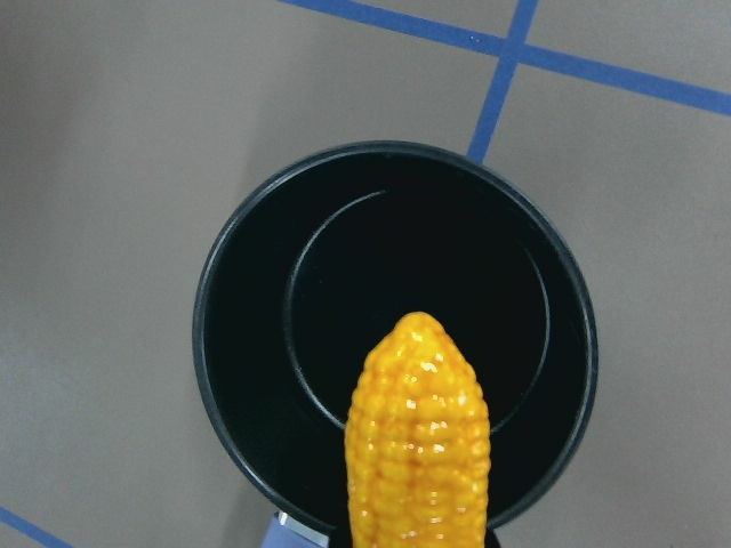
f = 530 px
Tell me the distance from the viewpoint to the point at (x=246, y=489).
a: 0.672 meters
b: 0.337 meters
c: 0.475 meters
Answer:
b
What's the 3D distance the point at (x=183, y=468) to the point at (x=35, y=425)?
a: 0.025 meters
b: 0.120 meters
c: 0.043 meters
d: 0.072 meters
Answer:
b
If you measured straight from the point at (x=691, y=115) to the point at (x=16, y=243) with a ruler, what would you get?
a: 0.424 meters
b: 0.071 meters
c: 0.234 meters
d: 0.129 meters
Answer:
a
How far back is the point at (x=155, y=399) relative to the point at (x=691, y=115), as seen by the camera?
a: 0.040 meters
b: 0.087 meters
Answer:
b
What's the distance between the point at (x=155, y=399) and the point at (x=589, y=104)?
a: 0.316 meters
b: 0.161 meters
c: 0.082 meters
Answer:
a
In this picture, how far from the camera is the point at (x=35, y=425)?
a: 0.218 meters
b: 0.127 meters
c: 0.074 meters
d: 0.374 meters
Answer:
d
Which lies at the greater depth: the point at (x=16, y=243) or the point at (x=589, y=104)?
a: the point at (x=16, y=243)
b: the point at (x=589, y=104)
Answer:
a
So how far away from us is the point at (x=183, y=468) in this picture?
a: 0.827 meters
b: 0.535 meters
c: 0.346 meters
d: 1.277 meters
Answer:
c
